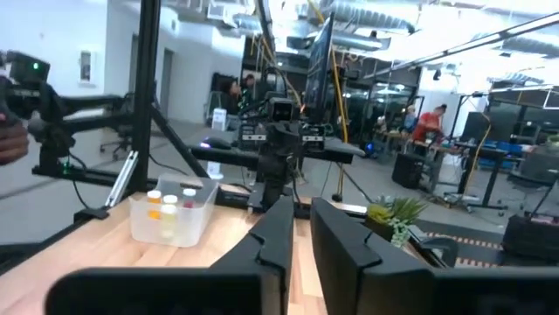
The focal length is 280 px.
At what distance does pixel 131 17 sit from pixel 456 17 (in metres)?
5.200

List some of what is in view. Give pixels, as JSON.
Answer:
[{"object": "small bottles", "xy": [170, 203]}]

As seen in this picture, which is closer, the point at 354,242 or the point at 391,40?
the point at 354,242

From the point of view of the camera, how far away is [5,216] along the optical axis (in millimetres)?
1927

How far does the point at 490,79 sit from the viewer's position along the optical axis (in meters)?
4.678

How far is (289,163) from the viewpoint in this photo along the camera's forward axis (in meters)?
0.720

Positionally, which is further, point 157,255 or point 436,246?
point 436,246

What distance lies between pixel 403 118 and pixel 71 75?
5.618 meters

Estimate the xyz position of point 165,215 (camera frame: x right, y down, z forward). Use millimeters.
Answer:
(-205, 103, 508)

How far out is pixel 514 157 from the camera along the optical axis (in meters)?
4.039

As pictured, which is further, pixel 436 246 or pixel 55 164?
pixel 55 164

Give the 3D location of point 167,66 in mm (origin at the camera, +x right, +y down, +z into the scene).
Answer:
(-2001, -1657, 5042)

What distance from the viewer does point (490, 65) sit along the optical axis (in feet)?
15.313

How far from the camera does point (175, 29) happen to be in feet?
16.236

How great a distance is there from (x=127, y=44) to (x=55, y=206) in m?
3.549

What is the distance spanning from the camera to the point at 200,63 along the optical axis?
16.520 feet

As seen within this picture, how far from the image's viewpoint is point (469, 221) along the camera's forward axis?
136.37 inches

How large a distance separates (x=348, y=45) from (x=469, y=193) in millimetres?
3190
